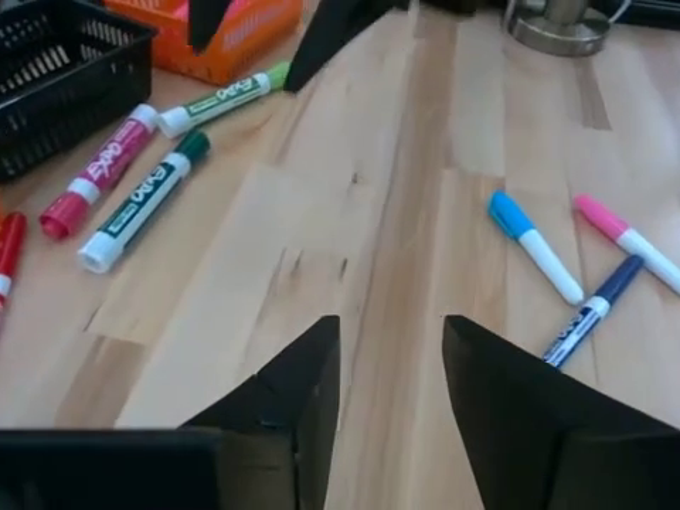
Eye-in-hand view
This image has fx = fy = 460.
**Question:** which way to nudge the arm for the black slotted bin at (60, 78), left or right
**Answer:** Left.

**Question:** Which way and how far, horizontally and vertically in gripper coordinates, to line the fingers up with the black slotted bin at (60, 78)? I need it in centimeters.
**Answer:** Left by 19.2 cm; up by 6.4 cm.

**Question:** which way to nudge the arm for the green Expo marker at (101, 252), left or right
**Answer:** Left.

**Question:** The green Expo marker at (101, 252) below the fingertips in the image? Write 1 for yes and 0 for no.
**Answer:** 0.

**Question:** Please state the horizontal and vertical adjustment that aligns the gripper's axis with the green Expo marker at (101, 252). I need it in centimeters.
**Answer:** Left by 14.7 cm; down by 2.5 cm.

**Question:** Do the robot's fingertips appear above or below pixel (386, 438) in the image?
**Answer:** Above.

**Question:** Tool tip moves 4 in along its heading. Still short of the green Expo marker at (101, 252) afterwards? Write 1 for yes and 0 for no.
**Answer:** 1

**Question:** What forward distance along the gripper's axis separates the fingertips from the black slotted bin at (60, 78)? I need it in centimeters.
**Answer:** 20.3 cm.

